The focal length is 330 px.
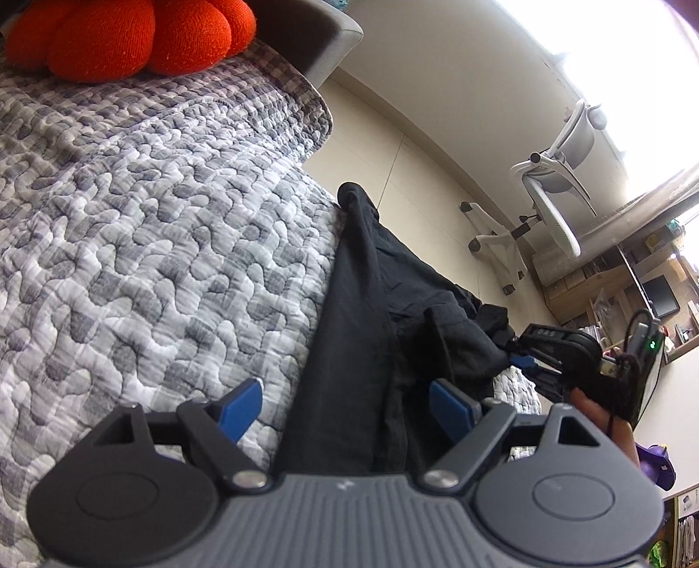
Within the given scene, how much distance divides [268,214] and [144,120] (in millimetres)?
161

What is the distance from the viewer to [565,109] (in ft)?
4.61

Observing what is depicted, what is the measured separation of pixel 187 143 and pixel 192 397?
0.22 meters

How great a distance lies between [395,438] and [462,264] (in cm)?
134.4

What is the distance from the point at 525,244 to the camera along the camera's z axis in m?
2.14

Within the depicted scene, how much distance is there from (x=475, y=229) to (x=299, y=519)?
195.3 cm

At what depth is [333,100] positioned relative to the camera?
4.959ft

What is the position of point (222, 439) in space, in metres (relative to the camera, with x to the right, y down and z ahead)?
(-0.030, 0.032, 0.072)

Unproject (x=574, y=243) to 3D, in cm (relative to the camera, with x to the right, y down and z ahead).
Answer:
(121.5, -34.3, 139.0)

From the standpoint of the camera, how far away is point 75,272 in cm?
14.6

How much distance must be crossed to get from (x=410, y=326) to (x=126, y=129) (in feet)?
1.01

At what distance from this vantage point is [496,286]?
157.3cm

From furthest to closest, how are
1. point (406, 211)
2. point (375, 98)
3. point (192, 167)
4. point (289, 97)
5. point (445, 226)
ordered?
point (375, 98) → point (445, 226) → point (406, 211) → point (289, 97) → point (192, 167)

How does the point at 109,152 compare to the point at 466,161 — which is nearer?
the point at 109,152

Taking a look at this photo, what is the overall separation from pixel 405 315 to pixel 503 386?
19.0 cm

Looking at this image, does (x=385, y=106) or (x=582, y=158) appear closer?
(x=582, y=158)

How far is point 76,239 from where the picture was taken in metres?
0.15

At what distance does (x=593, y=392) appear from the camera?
236mm

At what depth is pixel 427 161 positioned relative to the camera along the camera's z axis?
72.82 inches

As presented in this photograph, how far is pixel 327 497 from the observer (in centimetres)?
5.3

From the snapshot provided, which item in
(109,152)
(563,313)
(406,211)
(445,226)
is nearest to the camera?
(109,152)

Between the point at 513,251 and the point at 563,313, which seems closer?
the point at 513,251

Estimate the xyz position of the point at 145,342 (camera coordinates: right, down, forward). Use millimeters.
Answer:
(-112, 19, 158)
